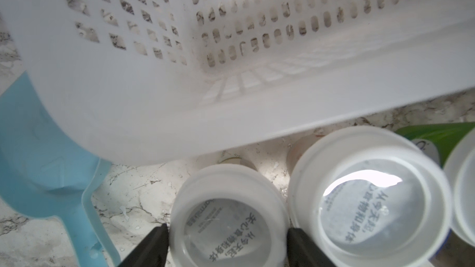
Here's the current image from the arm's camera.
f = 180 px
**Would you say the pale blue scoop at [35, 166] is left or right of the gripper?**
left

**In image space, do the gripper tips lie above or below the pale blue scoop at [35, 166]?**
below

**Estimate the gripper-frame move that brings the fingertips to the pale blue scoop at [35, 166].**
left by 19.9 cm, down by 2.1 cm, forward by 8.8 cm

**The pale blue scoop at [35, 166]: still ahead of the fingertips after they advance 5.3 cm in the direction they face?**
yes

